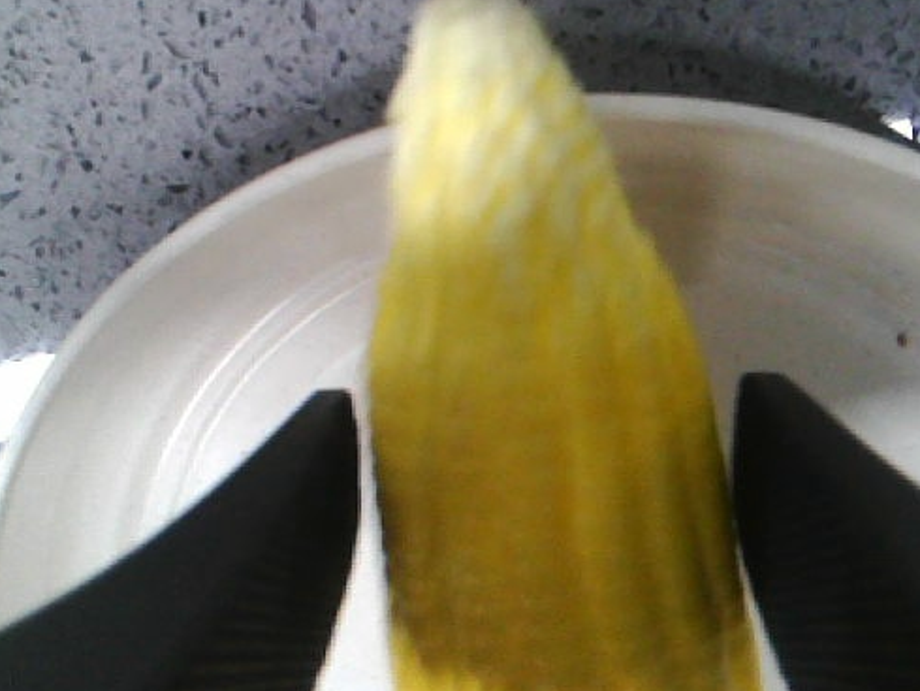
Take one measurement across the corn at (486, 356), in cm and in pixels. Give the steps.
Actual size ≈ 3.9 cm
Opposite edges: (368, 367), (694, 337)
Size in the image = √((694 − 368)² + (367 − 337)²) = 327 px
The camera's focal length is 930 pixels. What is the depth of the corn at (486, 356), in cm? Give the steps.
Distance from the camera = focal length × actual size / size in the image = 930 × 3.9 / 327 = 11.1 cm
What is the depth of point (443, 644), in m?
0.110
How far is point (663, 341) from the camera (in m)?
0.106
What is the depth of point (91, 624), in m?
0.068
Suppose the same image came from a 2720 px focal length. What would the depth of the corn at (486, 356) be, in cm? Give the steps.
Distance from the camera = focal length × actual size / size in the image = 2720 × 3.9 / 327 = 32.4 cm
